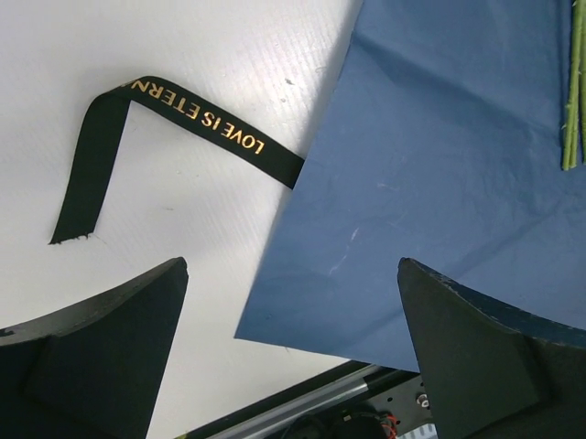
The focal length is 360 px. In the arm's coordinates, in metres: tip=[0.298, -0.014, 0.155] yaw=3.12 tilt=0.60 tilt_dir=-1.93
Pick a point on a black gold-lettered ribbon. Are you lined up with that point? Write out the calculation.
Black gold-lettered ribbon: at (206, 123)
Going straight down, the gripper lands at: (264, 182)
Gap right in the image ≈ -0.040 m
Gap up in the image ≈ 0.046 m
Image right, in the arm's axes = (cos(yaw), sin(yaw)) = (cos(3.12), sin(3.12)) = (-1.000, 0.022)
Image up, in the arm's axes = (-sin(yaw), cos(yaw)) = (-0.022, -1.000)
Move = gap right × image right + gap up × image up = -0.040 × (-1.000, 0.022) + 0.046 × (-0.022, -1.000) = (0.039, -0.047) m
New position = tip + move = (0.298, -0.014) + (0.039, -0.047) = (0.337, -0.061) m
Length of the move = √(0.039² + (-0.047)²) = 0.061 m
Lined up (within 0.02 m)? 0.061 ≥ 0.02, so no
